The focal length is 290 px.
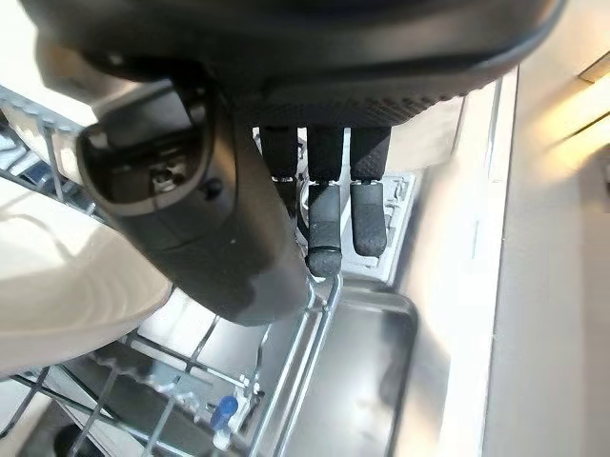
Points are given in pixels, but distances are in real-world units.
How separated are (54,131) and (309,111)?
0.655 ft

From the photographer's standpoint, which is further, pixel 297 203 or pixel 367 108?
pixel 297 203

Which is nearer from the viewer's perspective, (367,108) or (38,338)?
(367,108)

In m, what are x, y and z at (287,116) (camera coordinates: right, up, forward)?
(-0.004, 0.027, 0.065)

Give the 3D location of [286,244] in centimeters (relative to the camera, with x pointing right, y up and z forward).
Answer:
(-0.5, -0.2, 7.9)

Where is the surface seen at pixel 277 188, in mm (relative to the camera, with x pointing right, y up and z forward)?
(-12, 23, 135)

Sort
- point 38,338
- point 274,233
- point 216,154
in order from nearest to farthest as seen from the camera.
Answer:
point 216,154
point 274,233
point 38,338

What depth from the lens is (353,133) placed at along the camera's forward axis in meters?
0.122

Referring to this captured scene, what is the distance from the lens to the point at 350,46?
0.045 meters

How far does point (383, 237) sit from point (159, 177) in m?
0.106

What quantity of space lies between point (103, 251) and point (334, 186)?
0.503 ft

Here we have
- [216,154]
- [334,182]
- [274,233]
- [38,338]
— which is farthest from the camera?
[334,182]

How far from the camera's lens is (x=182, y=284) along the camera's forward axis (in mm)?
69

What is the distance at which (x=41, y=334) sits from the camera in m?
0.106

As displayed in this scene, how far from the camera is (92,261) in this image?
18.2 cm

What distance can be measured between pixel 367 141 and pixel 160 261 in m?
0.095

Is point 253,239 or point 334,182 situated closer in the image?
point 253,239

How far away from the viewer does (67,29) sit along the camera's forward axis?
0.038 metres

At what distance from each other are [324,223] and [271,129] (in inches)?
2.00

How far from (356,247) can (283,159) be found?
5.3cm

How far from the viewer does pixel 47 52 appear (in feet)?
0.137

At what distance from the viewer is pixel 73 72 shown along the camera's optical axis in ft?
0.142

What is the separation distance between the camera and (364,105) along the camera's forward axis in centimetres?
6.0
